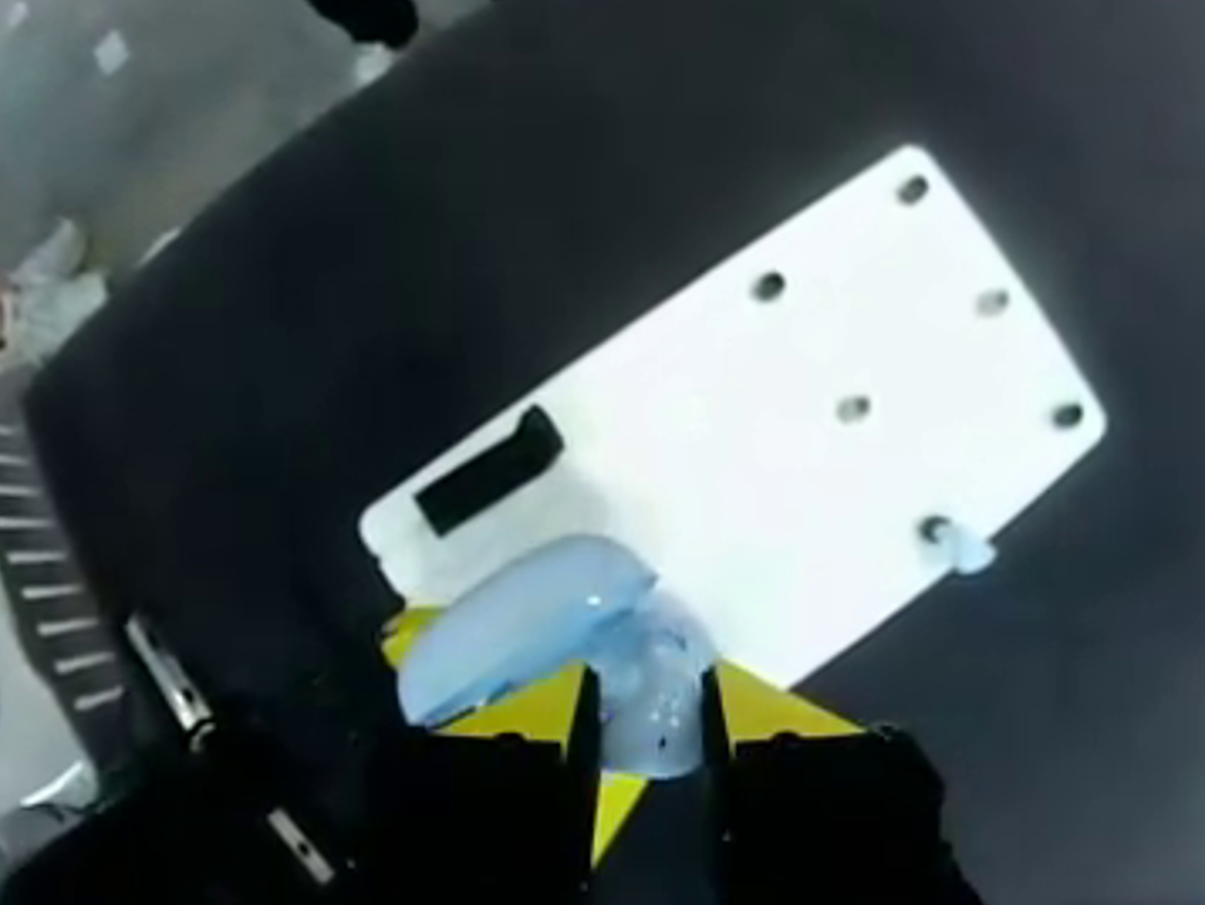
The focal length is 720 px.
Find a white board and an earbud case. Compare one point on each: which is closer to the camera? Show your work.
White board: pixel (761, 390), depth ≈ 28.5 cm
Earbud case: pixel (521, 629), depth ≈ 10.2 cm
Depths: 10.2 < 28.5
Answer: earbud case
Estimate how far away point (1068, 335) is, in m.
0.294
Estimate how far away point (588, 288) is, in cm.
29.5
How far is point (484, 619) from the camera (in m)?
0.103
